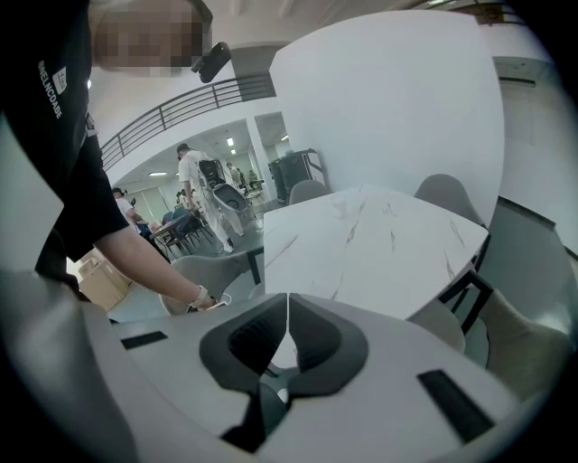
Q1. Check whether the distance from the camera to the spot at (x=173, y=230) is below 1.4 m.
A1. no

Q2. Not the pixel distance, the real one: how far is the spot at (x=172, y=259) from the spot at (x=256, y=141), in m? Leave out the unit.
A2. 3.46

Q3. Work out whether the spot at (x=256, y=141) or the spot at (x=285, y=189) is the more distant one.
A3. spot at (x=256, y=141)

